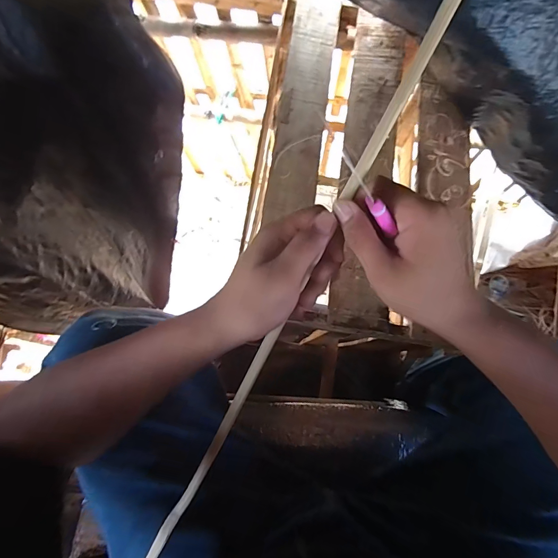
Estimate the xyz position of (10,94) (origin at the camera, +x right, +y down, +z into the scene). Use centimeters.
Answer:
(-49.9, -34.4, 71.8)

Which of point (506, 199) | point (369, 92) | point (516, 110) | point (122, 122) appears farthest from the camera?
point (506, 199)

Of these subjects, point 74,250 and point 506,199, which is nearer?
point 74,250

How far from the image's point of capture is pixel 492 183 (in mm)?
977

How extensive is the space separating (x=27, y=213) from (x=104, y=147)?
0.273 m

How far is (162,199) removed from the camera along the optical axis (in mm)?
950

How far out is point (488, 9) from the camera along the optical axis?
1.213 ft

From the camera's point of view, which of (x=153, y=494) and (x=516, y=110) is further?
(x=516, y=110)

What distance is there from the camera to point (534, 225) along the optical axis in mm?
890

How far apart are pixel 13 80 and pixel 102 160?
19.1 centimetres

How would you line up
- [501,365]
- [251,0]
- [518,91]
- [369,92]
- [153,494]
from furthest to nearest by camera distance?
1. [251,0]
2. [369,92]
3. [518,91]
4. [153,494]
5. [501,365]

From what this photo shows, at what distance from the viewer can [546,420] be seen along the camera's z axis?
0.275 metres

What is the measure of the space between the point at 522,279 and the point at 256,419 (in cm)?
98.5

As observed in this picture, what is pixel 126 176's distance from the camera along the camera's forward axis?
88.1 cm

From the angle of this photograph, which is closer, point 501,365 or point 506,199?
point 501,365

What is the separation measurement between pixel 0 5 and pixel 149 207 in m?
0.430

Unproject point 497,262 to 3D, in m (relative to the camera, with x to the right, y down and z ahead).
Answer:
(0.621, -0.046, 1.000)

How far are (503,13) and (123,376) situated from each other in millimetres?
510

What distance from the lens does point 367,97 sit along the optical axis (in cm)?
59.6

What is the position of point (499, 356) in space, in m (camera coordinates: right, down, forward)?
(0.166, 0.058, 0.262)

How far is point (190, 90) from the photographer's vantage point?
40.16 inches

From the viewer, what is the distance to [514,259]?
96.1cm

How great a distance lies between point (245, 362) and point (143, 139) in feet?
1.857
